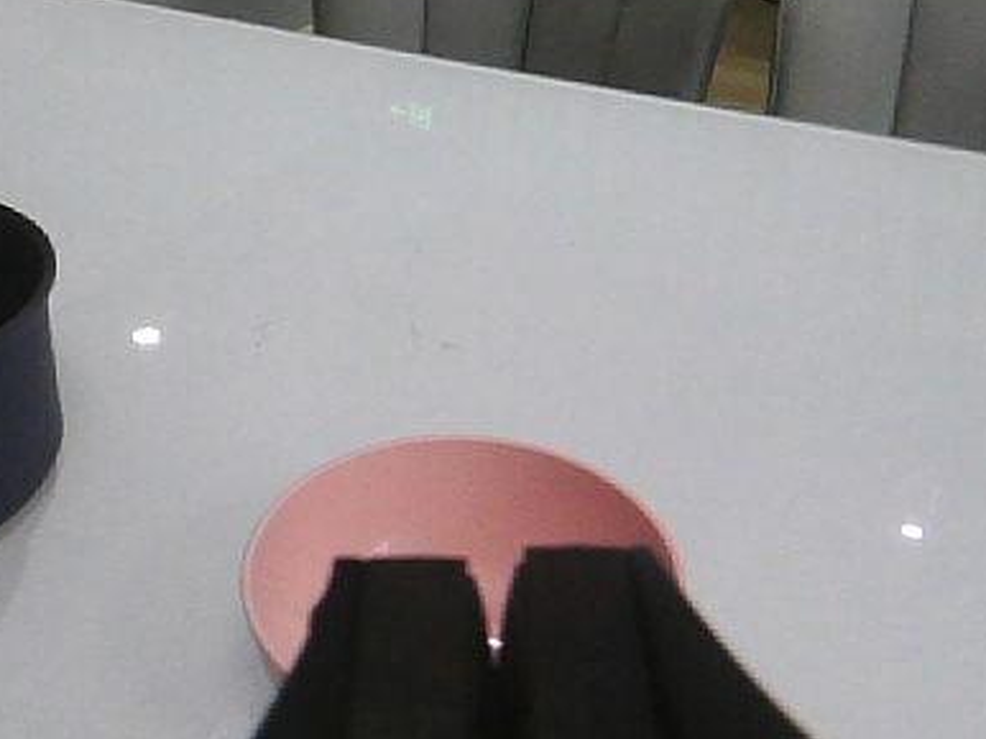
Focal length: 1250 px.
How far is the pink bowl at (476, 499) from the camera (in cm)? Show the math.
Real size ~ 13.0 cm
Edges: (245, 572), (643, 506)
Size in pixels = sqrt((643 - 245)**2 + (572 - 506)**2) = 403 px
Distance from the camera = focal length * real size / size in pixels = 1250 * 13.0 / 403 = 40.3 cm
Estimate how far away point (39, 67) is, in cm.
91.5
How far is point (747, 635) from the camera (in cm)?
44.5
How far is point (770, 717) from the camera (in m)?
0.08
